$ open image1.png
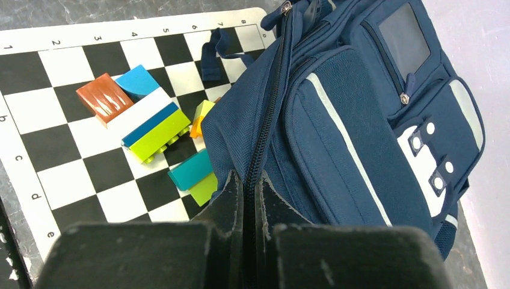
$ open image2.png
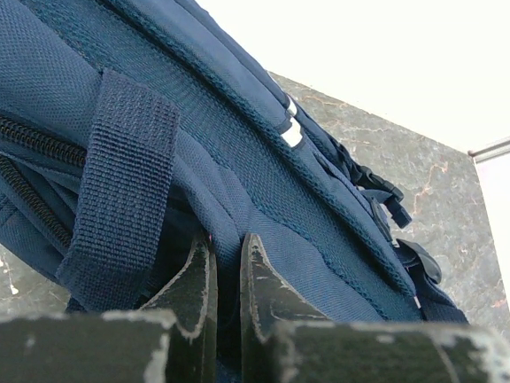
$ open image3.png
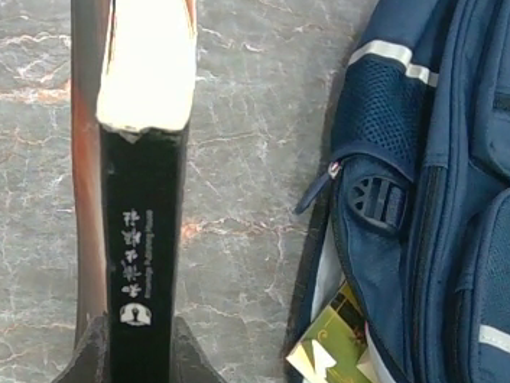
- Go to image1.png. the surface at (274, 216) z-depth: 0.081 meters
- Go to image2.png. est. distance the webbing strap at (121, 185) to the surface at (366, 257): 0.188 meters
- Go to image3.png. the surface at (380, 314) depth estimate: 0.352 meters
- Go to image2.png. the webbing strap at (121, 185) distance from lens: 0.104 meters
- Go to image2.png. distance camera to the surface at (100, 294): 0.106 meters
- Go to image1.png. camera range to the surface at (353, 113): 0.209 meters
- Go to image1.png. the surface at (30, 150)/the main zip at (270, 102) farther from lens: the surface at (30, 150)
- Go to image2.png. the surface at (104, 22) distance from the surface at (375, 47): 0.503 meters
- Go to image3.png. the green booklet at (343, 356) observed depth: 0.347 meters
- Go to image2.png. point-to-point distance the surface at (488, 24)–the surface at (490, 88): 0.171 meters
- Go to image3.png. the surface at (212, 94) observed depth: 0.414 meters
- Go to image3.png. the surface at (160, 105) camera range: 0.073 meters
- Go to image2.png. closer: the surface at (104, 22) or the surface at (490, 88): the surface at (104, 22)
